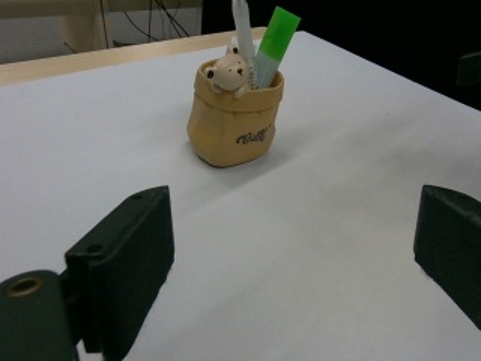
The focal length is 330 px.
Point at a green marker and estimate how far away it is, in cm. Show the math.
Pixel: (283, 23)
Edge pixels: (260, 43), (283, 53)
Size in pixels = √((283 − 260)² + (53 − 43)²) = 25 px
True size ≈ 2.3 cm
Distance = focal length × true size ÷ size in pixels = 330 × 2.3 ÷ 25 = 30.4 cm
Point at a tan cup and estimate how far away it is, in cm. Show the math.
Pixel: (232, 124)
Edge pixels: (192, 109), (273, 124)
Size in pixels = √((273 − 192)² + (124 − 109)²) = 82 px
True size ≈ 7.3 cm
Distance = focal length × true size ÷ size in pixels = 330 × 7.3 ÷ 82 = 29.4 cm
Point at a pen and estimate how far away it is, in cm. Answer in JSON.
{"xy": [244, 24], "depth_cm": 23.6}
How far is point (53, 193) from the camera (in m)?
0.249
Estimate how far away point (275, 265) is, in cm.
23.6
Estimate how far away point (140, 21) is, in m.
2.023
